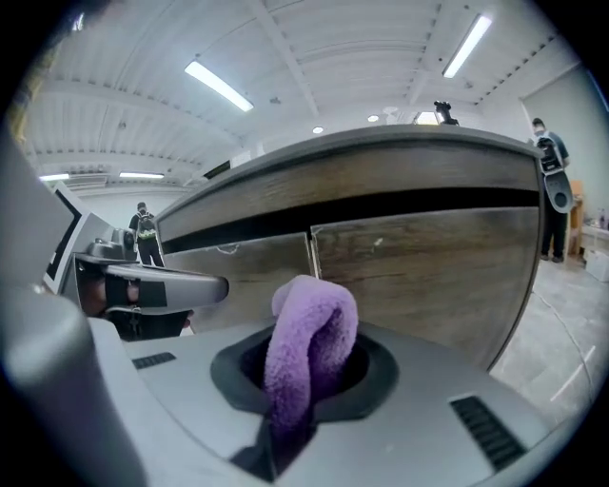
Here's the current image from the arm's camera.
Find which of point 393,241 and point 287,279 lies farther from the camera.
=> Point 287,279.
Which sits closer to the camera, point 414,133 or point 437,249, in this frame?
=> Point 414,133.
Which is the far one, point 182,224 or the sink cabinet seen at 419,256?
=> Point 182,224.
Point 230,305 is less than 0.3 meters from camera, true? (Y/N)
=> Y.
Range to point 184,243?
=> 0.240 meters.
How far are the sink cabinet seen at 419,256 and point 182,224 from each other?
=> 0.371 meters.
